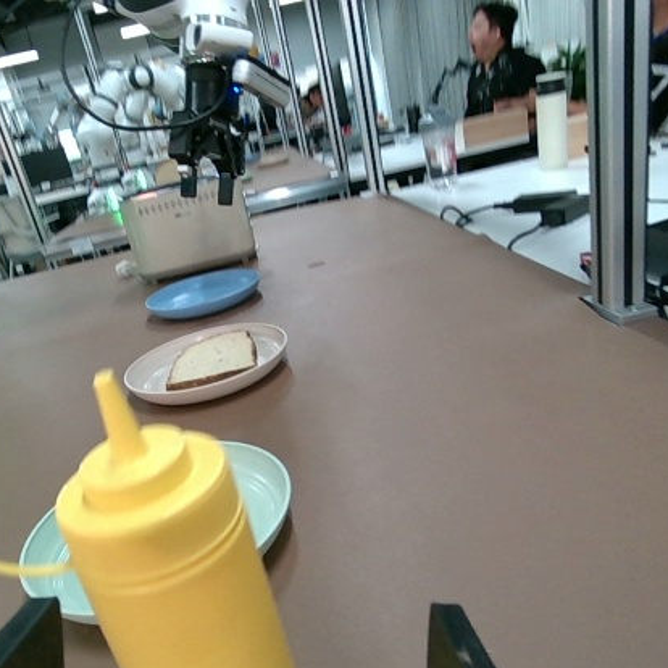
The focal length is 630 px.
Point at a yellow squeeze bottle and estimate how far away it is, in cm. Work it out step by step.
Position in the image: (150, 515)
Edge pixels: (96, 612), (259, 555)
Apparent size = √((259 − 96)² + (612 − 555)²) = 173 px
Physical size ≈ 5.8 cm
Distance = focal length × physical size / apparent size = 630 × 5.8 / 173 = 21.1 cm
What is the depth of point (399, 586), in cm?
37.2
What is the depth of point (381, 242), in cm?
119.6
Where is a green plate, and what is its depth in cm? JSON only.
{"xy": [262, 476], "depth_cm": 49.2}
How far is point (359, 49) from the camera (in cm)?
160.4
